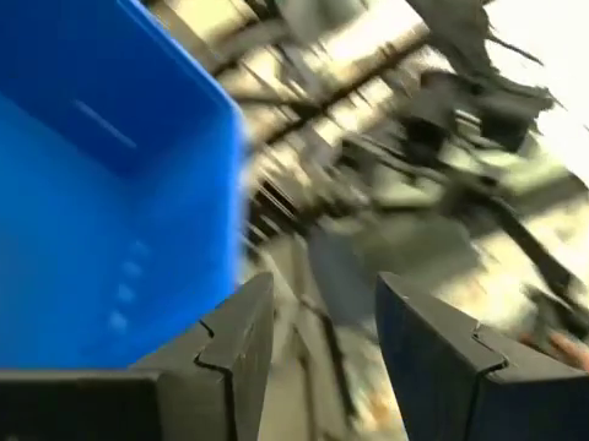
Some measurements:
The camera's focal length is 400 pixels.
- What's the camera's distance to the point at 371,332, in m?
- 2.039 m
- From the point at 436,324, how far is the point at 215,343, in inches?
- 1.6 in
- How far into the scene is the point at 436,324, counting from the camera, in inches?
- 2.9 in
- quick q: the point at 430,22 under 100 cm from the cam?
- yes
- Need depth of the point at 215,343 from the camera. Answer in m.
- 0.065 m
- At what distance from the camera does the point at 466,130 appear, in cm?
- 46.2 cm
